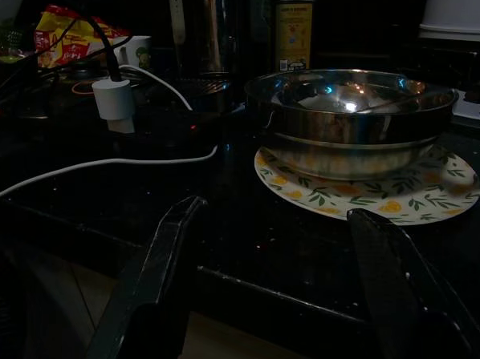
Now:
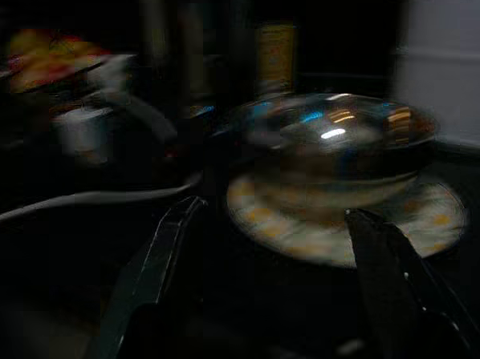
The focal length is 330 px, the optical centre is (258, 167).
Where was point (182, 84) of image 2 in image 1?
[201, 62]
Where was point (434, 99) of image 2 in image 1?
hidden
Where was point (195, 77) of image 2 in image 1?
[214, 54]
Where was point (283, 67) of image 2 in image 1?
[302, 46]
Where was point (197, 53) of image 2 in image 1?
[217, 30]
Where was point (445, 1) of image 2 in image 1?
out of view
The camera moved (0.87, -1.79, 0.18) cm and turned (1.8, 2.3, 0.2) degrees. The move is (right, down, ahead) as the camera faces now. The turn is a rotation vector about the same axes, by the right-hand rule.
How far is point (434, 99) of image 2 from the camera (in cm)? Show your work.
Same point in image 1: hidden, so can't triangulate
Depth ~ 41.9 cm
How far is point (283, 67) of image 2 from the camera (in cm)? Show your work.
Same point in image 1: (302, 46)
Lens distortion: small
With the camera's turn undone = (302, 46) rotated by (-1.8, -2.3, -0.2) degrees = (288, 58)
Shift in y = 58 - 67 = -9 px, too small to triangulate
Depth ~ 58.2 cm
